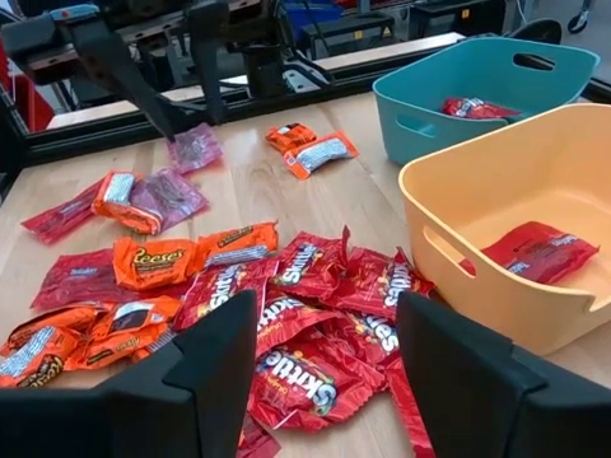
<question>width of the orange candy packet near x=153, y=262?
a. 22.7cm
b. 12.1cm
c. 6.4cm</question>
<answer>c.</answer>
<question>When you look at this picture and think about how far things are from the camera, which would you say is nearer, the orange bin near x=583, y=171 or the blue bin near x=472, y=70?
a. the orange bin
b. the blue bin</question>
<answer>a.</answer>
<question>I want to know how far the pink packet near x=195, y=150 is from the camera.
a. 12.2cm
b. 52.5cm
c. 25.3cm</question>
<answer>b.</answer>
